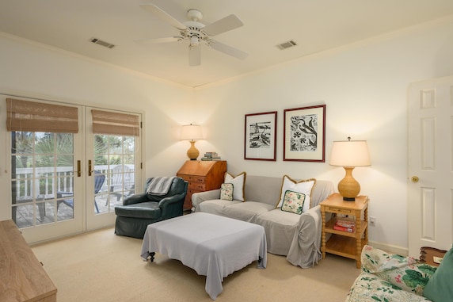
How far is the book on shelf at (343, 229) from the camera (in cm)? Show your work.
Edges: (333, 227), (353, 231)
Real span: about 24.5 cm
Apparent span = sqrt((353 - 333)^2 + (231 - 227)^2) = 20 px
Focal length: about 230 px
Distance = focal length * real span / apparent span = 230 * 24.5 / 20 = 281.8 cm
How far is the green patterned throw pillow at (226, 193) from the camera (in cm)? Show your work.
Edges: (226, 183), (227, 200)
Real span: about 30.5 cm
Apparent span = sqrt((227 - 226)^2 + (200 - 183)^2) = 17 px
Distance = focal length * real span / apparent span = 230 * 30.5 / 17 = 412.6 cm
